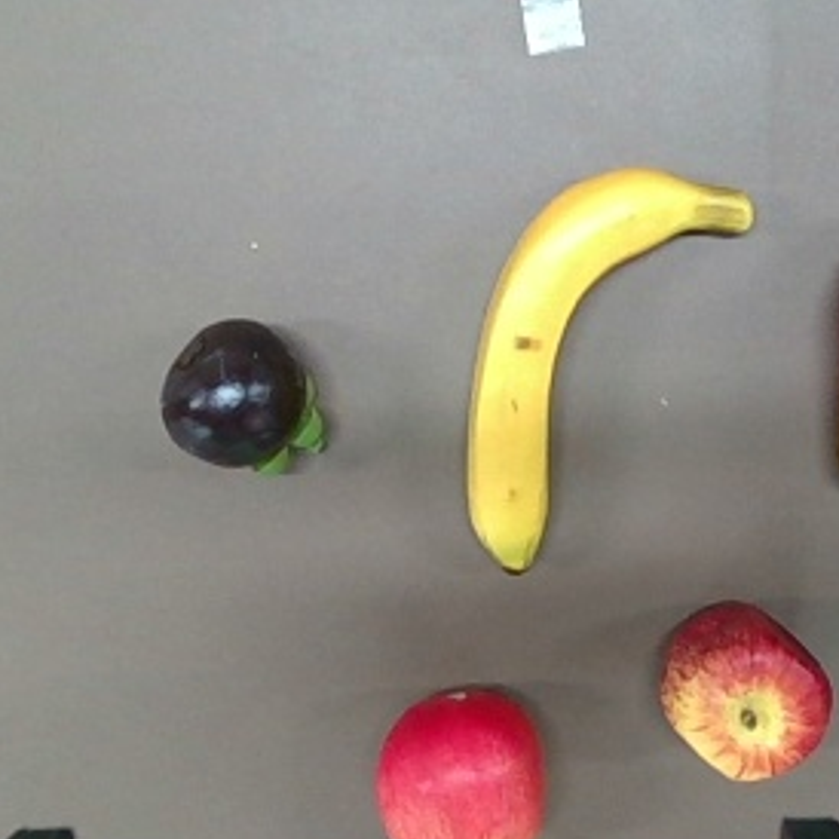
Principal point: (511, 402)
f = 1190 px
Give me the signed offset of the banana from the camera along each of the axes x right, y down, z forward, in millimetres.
(44, -78, 489)
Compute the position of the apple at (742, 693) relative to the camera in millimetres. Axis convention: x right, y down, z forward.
(95, 120, 488)
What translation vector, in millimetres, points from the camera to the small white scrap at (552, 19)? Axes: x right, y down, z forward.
(17, -162, 503)
